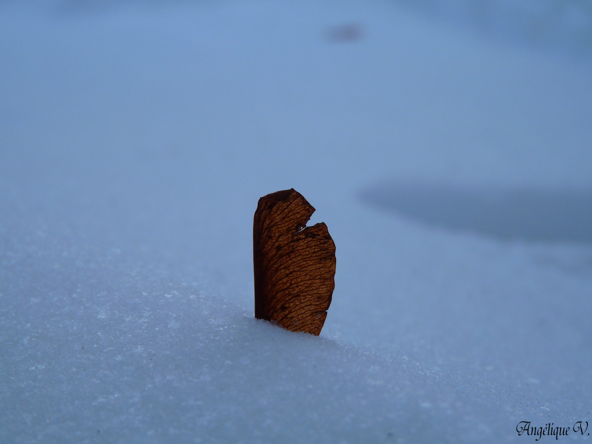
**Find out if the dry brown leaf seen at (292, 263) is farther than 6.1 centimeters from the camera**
Yep

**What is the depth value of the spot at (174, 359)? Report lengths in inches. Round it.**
4 inches

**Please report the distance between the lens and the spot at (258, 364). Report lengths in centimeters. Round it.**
10 centimeters

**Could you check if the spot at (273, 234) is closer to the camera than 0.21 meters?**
Yep

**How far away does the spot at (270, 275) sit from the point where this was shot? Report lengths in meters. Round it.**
0.11 meters

